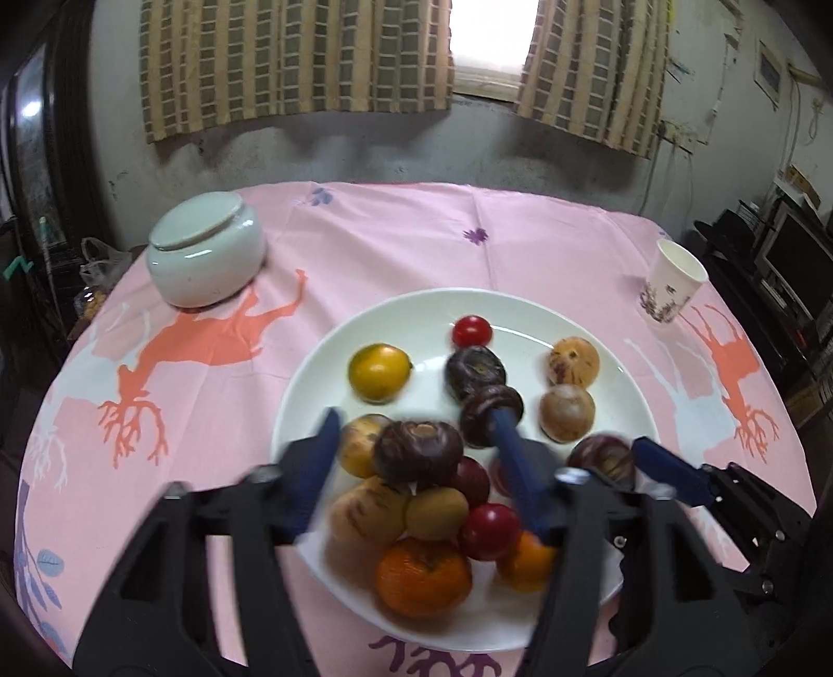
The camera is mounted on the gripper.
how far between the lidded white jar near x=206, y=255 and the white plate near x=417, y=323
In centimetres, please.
20.4 cm
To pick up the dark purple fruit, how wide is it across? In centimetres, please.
4.0 cm
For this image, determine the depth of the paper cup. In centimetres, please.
25.5 cm
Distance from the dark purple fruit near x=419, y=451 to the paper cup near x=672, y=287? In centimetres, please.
31.1 cm
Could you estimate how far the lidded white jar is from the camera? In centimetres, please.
24.3 cm
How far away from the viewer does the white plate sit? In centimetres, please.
25.3 cm
